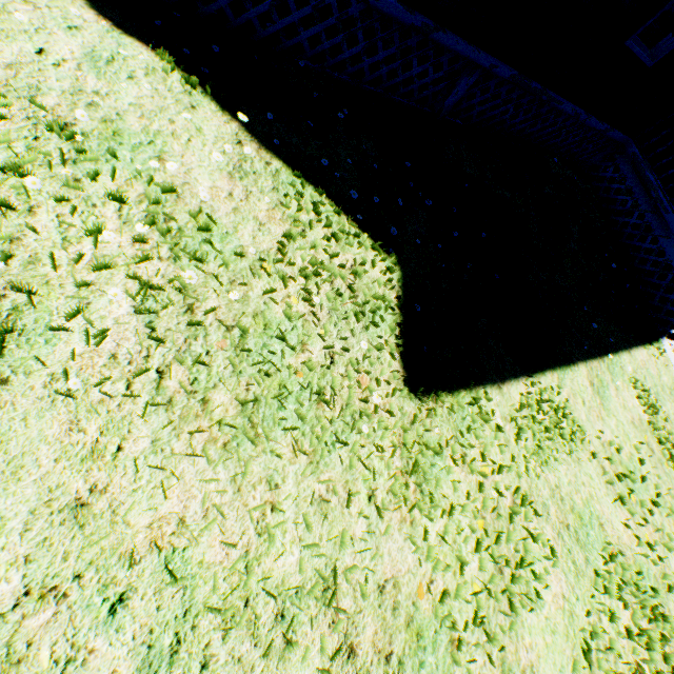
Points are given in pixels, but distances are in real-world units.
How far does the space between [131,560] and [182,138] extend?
9.64 ft

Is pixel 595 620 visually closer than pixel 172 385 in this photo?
No

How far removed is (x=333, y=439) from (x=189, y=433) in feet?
3.30

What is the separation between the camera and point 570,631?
2.99 m

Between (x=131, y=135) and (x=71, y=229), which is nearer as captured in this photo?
(x=71, y=229)

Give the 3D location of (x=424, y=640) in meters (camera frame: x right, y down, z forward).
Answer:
(0.62, 2.13, 2.37)

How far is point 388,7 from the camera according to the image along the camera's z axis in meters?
3.67

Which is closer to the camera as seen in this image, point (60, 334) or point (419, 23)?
point (60, 334)

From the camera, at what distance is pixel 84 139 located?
234 cm

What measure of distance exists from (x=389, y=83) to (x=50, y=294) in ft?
16.2

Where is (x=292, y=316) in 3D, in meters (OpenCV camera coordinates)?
(-0.34, -0.16, 2.59)

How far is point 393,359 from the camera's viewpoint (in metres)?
3.12

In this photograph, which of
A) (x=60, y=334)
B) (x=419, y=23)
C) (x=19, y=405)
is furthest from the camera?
(x=419, y=23)

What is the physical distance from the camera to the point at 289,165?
336 centimetres

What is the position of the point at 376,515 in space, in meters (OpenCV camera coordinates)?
(0.29, 1.32, 2.50)

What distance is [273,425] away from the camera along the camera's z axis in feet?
7.66

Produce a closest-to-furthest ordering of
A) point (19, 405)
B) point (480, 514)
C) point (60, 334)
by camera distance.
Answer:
point (19, 405) → point (60, 334) → point (480, 514)

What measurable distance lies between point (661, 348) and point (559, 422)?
483 centimetres

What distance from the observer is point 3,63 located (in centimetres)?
226

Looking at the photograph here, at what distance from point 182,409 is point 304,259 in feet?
4.88

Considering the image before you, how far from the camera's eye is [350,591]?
224 cm

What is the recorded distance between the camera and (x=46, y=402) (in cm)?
179

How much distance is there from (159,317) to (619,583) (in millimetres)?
4956
